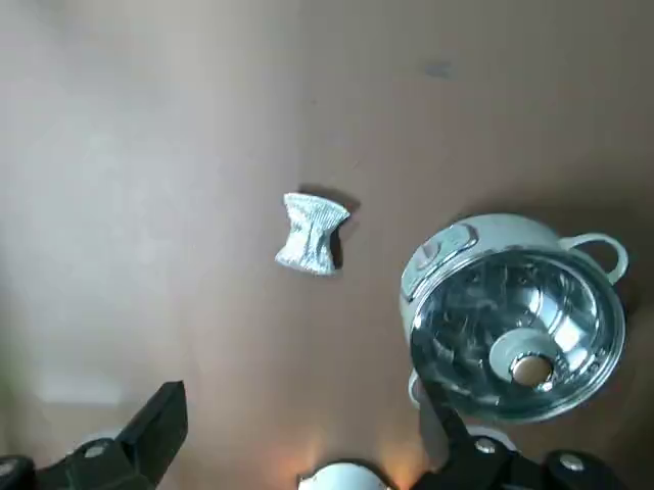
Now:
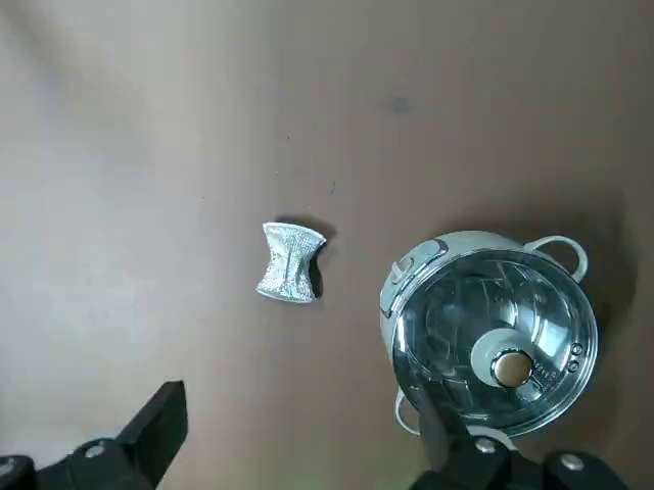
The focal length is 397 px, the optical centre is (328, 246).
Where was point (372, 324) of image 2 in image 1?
[391, 299]
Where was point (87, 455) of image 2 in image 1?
on the gripper
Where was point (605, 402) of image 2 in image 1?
[615, 385]
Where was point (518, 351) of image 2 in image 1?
[539, 355]
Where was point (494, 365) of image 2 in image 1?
[513, 366]
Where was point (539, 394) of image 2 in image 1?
[553, 384]
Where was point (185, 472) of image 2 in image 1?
[205, 416]
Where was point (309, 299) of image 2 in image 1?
[328, 271]
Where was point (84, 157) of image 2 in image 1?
[96, 113]
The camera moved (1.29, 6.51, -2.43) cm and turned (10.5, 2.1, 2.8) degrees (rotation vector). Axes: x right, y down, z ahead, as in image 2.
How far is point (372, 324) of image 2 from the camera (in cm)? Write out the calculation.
Match in image 1: (391, 299)
Lens distortion: small
Without the rotation = (391, 299) rotated by (-10.5, -2.1, -2.8) degrees = (383, 372)
Parallax in y = 372 - 324 = 48 px
Pixels from centre = 372 - 246 = 126 px
Depth = (focal length * move down - pixels from centre * move ahead) / parallax = (397 * 6.51 - 126 * (-2.43)) / 48 = (2584.47 - (-306.18)) / 48 = 2890.65 / 48 = 60.2 cm
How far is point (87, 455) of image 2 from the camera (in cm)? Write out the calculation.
Match in image 1: it moves with the camera, so can't triangulate
Estimated depth ~ 9.4 cm
